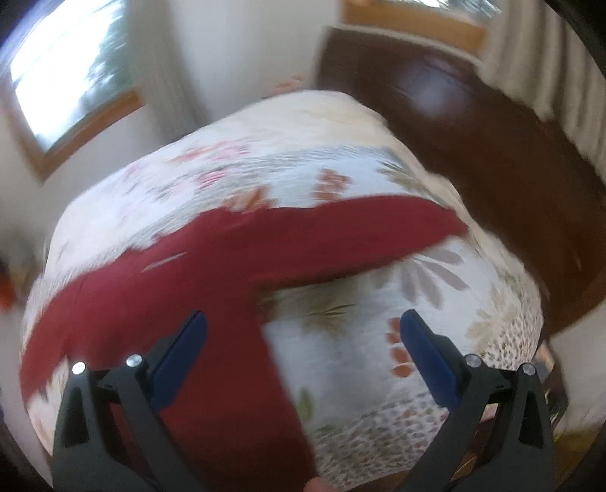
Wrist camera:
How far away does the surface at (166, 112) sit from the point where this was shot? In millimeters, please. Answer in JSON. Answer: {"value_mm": 1348}
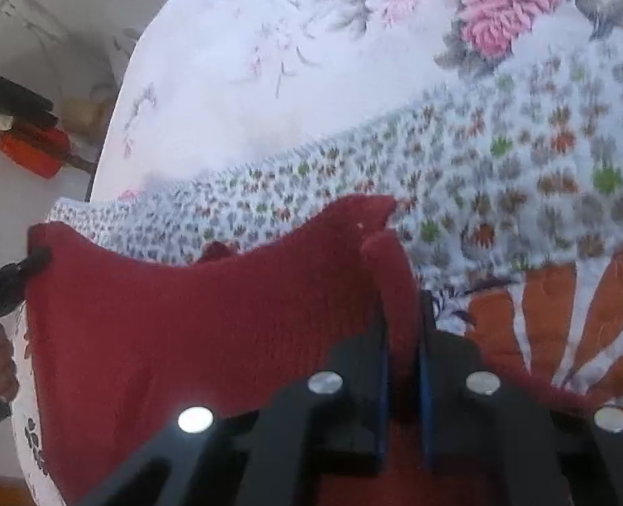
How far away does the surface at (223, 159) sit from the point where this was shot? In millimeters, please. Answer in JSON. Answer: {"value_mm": 677}
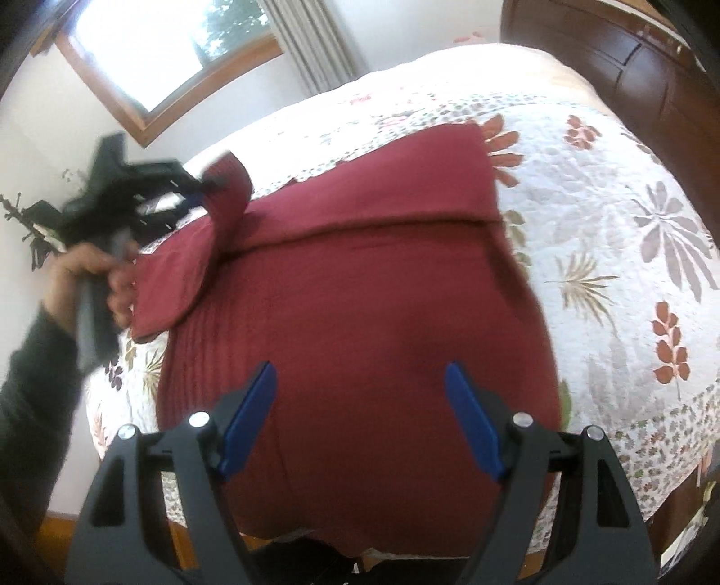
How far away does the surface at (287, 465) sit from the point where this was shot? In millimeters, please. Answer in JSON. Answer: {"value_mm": 221}
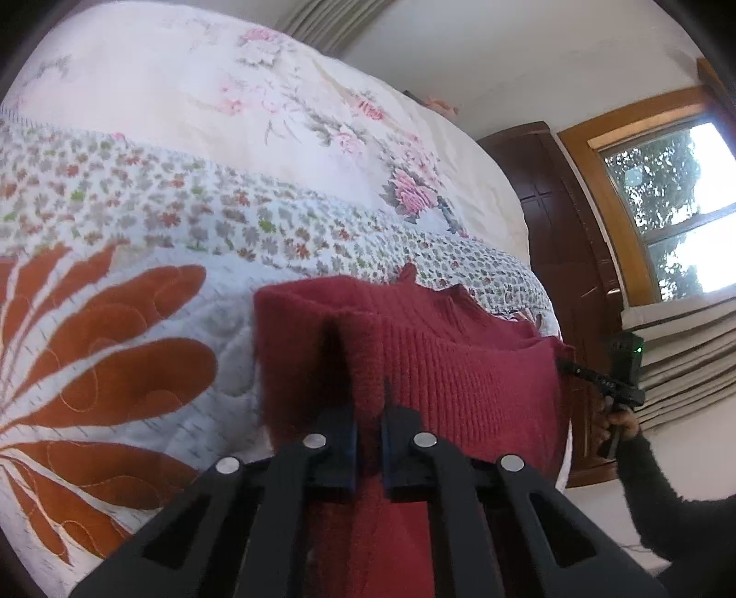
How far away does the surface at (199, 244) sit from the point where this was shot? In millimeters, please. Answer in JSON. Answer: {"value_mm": 144}
